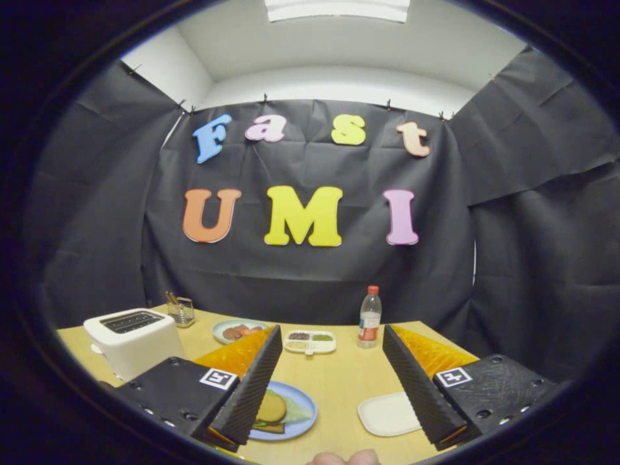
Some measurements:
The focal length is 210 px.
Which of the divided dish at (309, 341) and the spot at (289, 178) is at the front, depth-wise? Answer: the divided dish at (309, 341)
